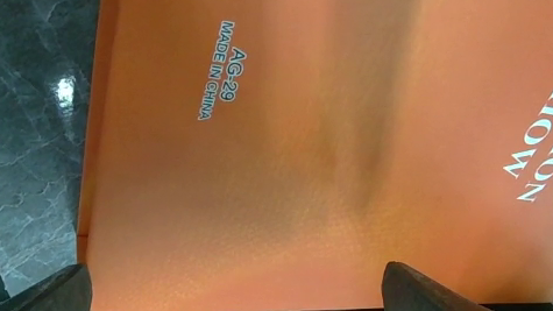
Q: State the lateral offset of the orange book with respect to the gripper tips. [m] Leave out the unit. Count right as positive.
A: +0.055
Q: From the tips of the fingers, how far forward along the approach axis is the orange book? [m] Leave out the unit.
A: 0.037
